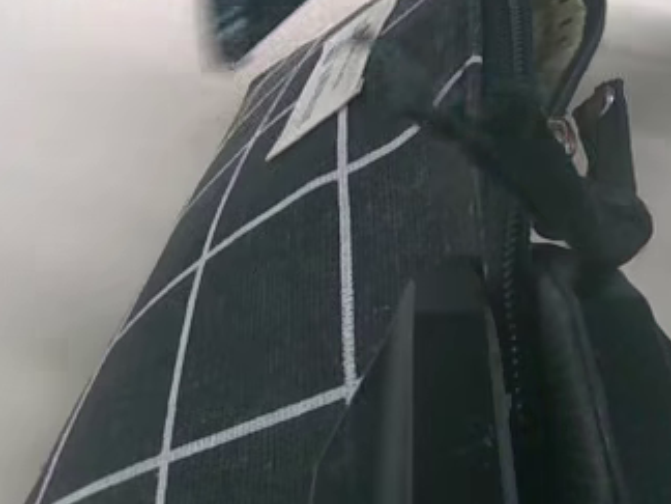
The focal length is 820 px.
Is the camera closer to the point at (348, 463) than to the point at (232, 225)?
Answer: yes
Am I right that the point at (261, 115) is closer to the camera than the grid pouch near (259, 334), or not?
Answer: no
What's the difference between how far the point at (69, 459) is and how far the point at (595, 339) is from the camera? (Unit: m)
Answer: 0.083
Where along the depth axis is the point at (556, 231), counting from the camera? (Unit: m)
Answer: 0.088
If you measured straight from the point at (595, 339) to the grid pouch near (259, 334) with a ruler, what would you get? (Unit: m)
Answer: 0.073
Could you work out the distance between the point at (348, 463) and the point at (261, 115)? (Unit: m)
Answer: 0.151
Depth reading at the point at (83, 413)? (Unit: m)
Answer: 0.161
